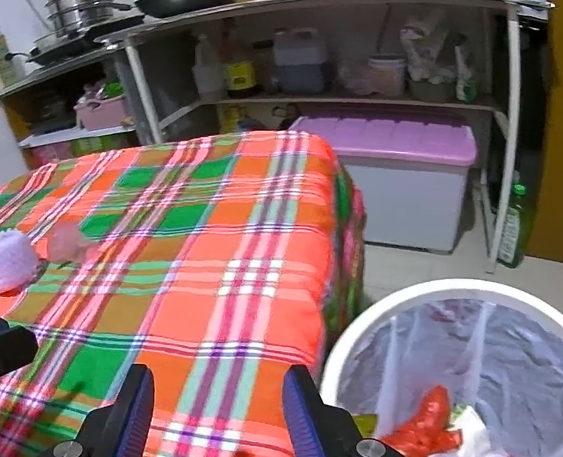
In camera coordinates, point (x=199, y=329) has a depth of 259 mm.
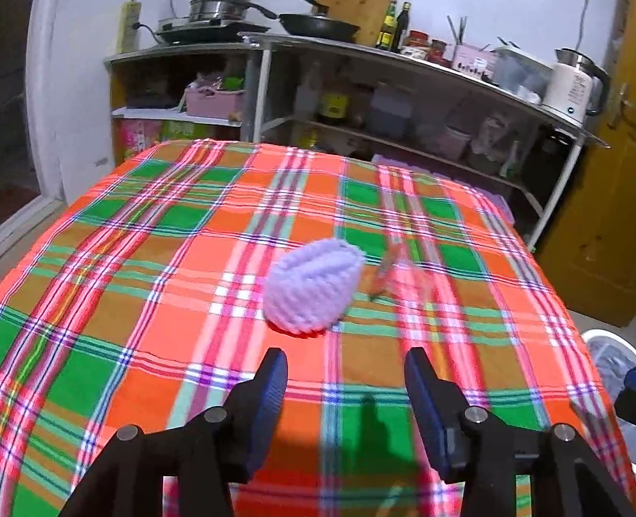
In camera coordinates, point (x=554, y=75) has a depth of 602 mm.
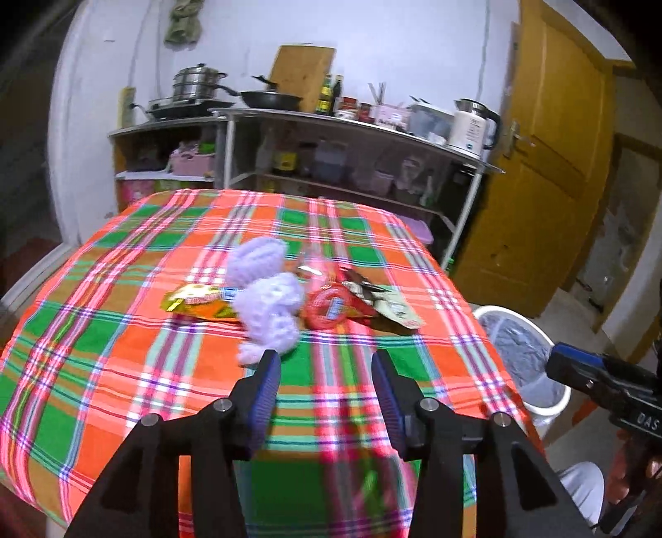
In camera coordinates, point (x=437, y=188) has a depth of 1198 mm.
